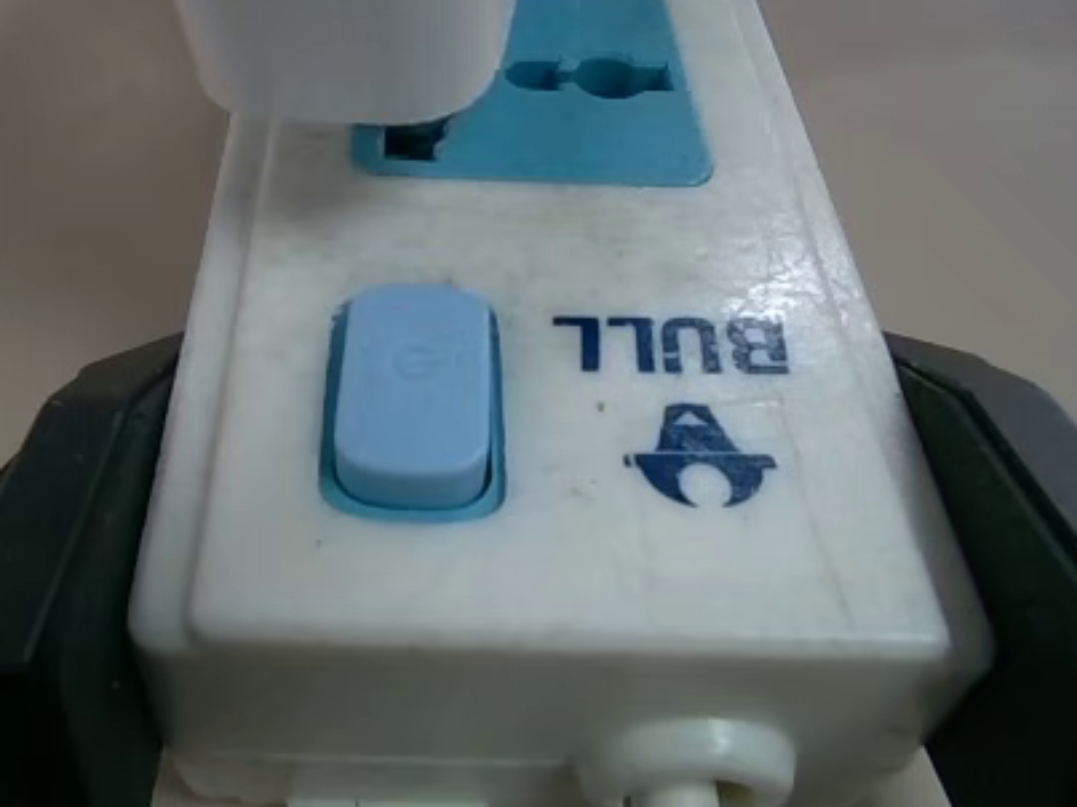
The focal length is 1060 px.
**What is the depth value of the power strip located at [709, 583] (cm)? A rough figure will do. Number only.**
7

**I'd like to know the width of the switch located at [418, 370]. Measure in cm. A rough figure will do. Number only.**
1

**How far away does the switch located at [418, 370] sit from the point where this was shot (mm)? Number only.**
76

